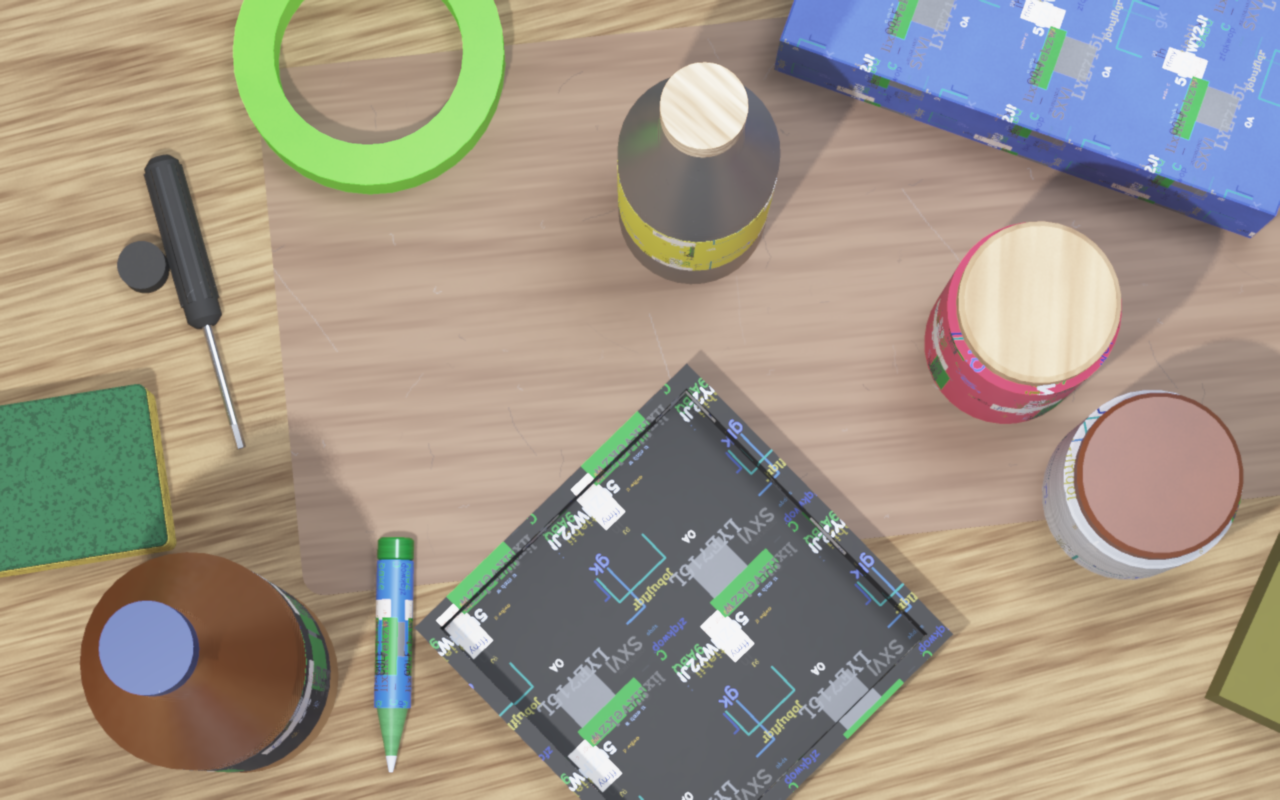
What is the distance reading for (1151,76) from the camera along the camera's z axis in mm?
1449

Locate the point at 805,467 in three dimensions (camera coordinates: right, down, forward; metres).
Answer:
(0.066, 0.027, 1.494)

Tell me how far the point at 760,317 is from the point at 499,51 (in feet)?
0.490

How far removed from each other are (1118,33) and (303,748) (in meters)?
0.426

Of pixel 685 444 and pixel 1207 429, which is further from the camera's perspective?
pixel 685 444

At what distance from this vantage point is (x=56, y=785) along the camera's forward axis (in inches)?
58.28

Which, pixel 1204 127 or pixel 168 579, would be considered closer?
pixel 168 579

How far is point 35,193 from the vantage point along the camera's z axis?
150.5cm

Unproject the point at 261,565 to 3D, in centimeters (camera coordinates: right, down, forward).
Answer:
(-15.1, 6.6, 149.0)

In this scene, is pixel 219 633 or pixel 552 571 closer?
pixel 219 633

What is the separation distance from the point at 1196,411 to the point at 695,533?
21.4 centimetres

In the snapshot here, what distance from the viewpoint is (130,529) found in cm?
145.7

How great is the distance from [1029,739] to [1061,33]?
280 mm

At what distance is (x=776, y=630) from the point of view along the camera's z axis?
4.868 ft

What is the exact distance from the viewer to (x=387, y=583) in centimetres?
147.4

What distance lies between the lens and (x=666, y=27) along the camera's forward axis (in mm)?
1513

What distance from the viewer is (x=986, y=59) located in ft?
4.756
